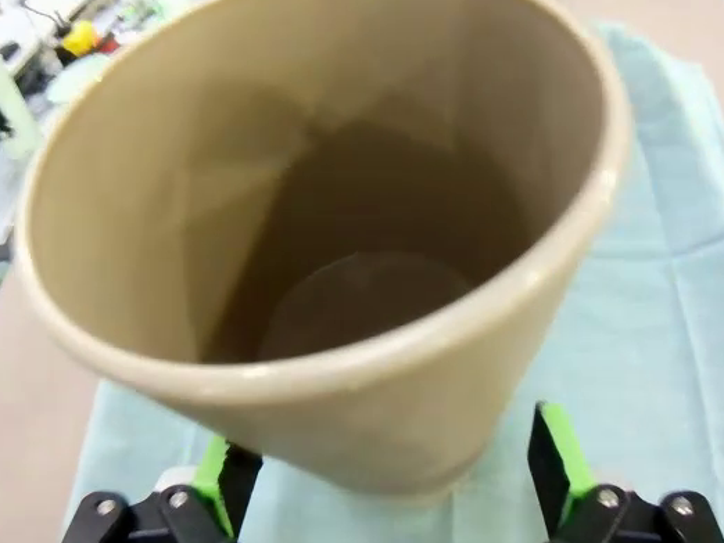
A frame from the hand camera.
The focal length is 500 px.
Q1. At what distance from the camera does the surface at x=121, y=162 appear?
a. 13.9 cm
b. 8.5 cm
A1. b. 8.5 cm

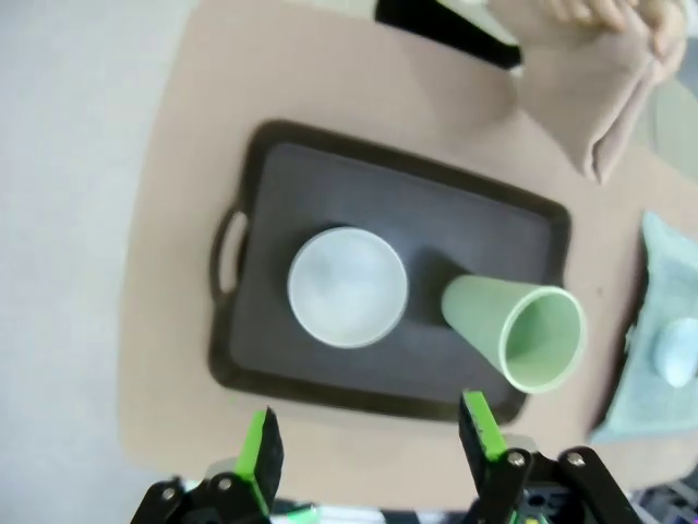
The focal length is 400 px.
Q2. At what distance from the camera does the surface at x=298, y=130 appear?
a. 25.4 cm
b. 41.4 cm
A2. b. 41.4 cm

